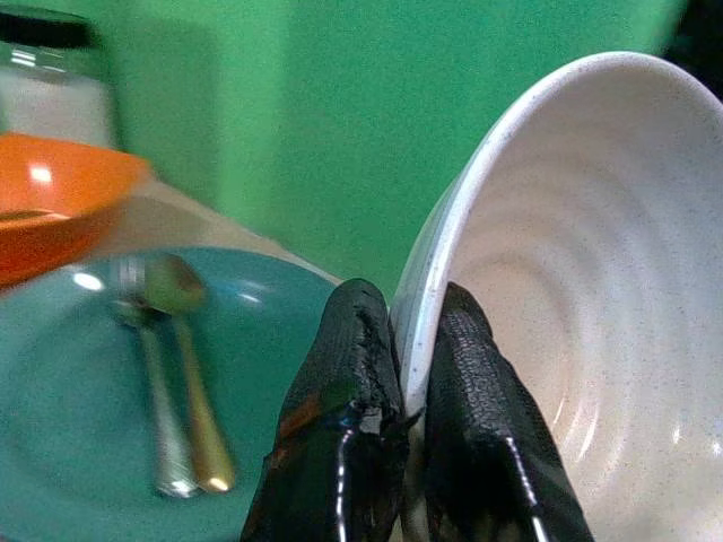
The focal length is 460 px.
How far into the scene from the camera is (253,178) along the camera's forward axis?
1.499 feet

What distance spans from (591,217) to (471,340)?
101 mm

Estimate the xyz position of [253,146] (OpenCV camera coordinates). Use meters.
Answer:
(-0.106, -0.117, 0.446)

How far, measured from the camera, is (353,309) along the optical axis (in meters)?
0.073

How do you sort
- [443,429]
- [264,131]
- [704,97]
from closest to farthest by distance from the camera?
[443,429] → [704,97] → [264,131]

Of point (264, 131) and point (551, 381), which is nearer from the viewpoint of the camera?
point (551, 381)

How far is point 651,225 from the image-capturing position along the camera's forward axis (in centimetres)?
15.0

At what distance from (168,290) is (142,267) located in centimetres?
2.8

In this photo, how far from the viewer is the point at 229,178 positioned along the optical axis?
0.476m

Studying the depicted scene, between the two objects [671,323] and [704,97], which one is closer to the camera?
[704,97]

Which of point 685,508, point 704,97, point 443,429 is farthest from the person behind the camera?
point 685,508

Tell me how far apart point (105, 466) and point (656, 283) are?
0.233 metres

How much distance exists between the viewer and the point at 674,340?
159 mm

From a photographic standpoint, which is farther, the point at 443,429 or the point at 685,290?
the point at 685,290

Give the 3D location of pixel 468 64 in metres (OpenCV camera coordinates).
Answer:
(0.070, -0.133, 0.301)

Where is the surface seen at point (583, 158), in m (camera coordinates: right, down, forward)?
(0.063, -0.031, 0.129)

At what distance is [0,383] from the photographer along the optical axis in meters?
0.211

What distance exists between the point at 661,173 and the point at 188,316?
0.251 metres

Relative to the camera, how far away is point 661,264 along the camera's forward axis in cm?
15.6

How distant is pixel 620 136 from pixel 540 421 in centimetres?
9.6

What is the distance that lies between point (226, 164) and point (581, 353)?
404 millimetres

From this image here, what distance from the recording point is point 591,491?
152 millimetres

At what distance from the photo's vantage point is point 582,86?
0.093 m
